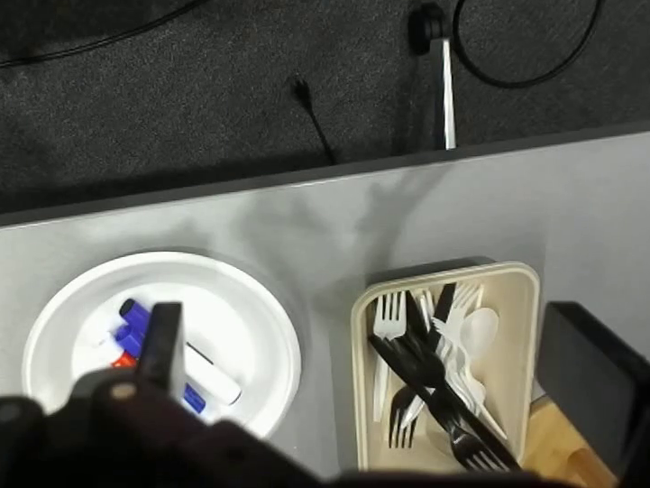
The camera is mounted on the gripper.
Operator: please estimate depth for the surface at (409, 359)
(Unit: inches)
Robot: 23
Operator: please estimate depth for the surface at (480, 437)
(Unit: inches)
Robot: 24
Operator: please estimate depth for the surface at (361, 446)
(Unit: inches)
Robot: 23
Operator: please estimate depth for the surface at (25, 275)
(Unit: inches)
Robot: 19
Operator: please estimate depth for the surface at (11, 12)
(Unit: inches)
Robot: 41
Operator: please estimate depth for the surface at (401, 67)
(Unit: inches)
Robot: 49
